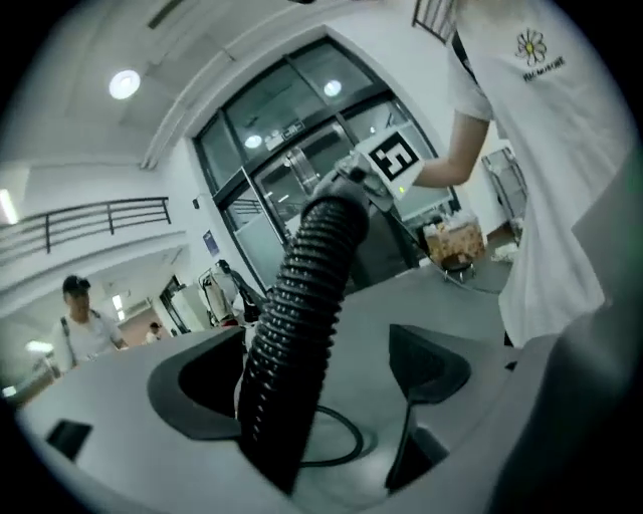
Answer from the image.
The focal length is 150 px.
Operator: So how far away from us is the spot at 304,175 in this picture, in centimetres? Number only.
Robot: 214.1
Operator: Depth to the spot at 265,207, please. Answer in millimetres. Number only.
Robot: 2366
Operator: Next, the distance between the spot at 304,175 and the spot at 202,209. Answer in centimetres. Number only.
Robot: 204.1
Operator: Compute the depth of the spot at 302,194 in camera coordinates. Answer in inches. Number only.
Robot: 87.8
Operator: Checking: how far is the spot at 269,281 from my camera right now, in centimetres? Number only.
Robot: 285.5
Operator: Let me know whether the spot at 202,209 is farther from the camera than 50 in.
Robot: Yep
